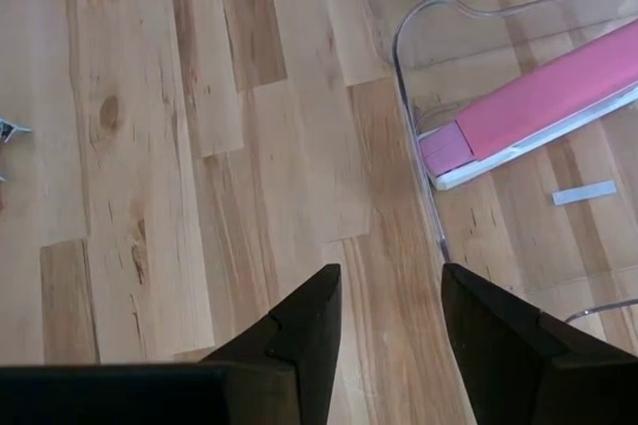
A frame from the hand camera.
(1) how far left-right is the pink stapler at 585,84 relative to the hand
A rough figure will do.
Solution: In the left-right direction, the pink stapler at 585,84 is displaced from the claw by 5 in right.
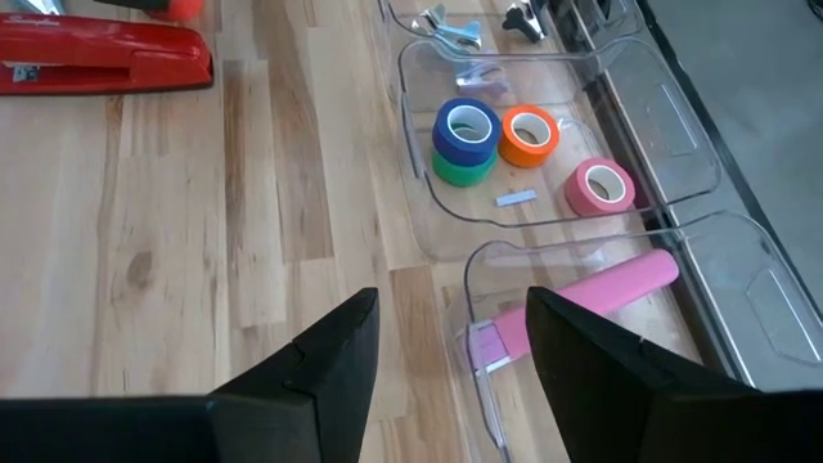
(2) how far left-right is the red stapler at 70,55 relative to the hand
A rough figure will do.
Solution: In the left-right direction, the red stapler at 70,55 is displaced from the claw by 12 in left.
